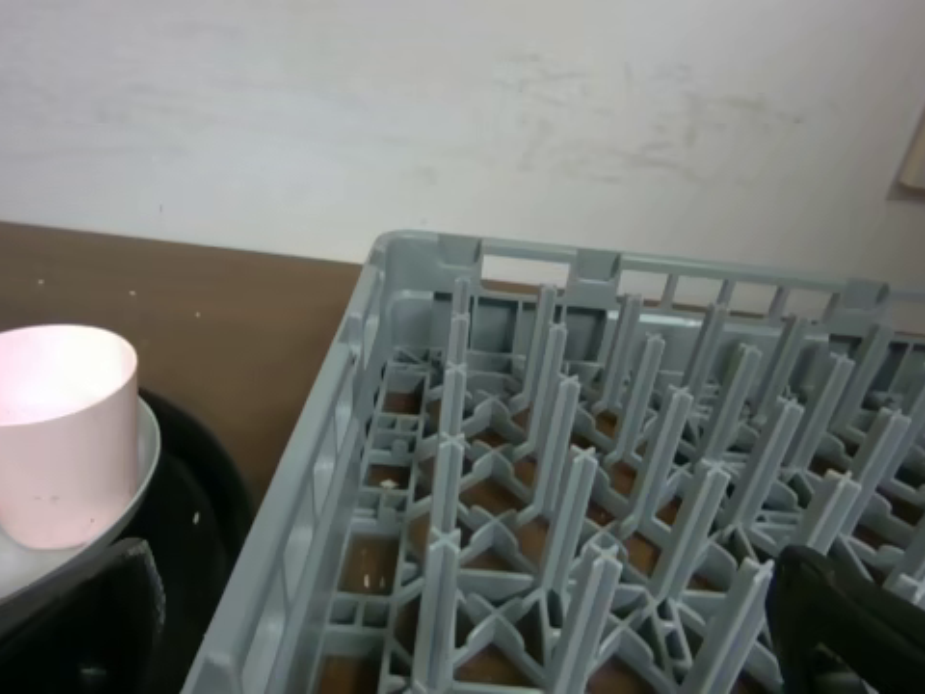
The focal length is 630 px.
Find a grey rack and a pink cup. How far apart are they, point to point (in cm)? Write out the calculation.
Grey rack: at (527, 558), depth: about 30.0 cm
Pink cup: at (29, 394), depth: about 29.3 cm
Offset across the image: about 24.8 cm
Depth offset = 30.0 - 29.3 = 0.7 cm
Total distance = sqrt(offset across the image^2 + depth offset^2) = sqrt(24.8^2 + 0.7^2) = 24.8 cm
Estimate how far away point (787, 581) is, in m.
0.09
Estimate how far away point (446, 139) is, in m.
0.57
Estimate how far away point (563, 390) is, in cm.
29.2
